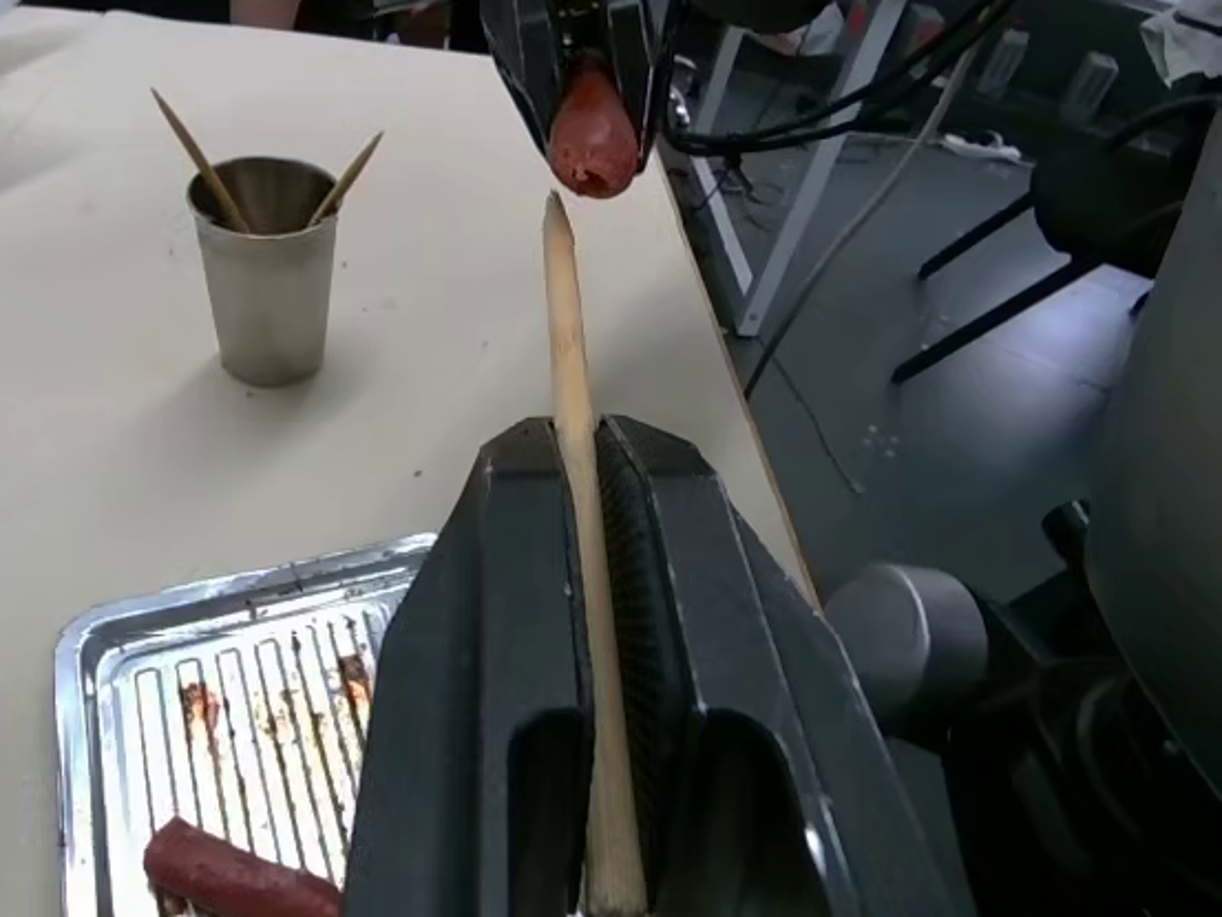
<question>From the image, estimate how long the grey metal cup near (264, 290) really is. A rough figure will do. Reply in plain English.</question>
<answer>From one end to the other, the grey metal cup near (264, 290) is roughly 0.10 m.</answer>
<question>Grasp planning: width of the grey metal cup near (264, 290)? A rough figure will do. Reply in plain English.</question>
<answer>Side to side, the width of the grey metal cup near (264, 290) is about 0.05 m.</answer>
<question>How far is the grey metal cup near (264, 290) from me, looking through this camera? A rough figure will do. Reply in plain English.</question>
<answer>The grey metal cup near (264, 290) lies at roughly 0.35 m from the camera.</answer>
